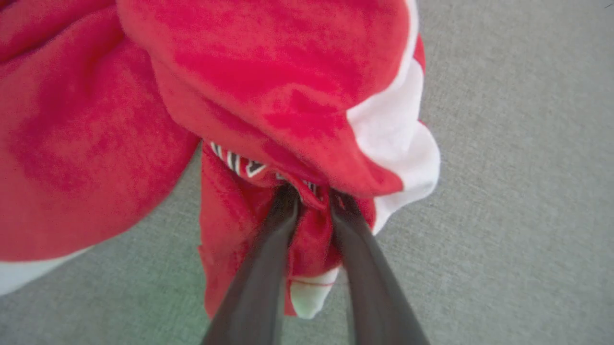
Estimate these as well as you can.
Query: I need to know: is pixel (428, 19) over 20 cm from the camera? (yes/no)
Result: no
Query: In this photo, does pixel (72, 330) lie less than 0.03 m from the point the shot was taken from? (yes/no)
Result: no
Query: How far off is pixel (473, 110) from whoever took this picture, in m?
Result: approximately 0.113 m
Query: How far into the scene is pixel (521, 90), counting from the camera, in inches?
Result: approximately 4.7 in
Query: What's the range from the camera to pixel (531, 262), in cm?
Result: approximately 10.6 cm
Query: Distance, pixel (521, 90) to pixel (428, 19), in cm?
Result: approximately 6.2 cm
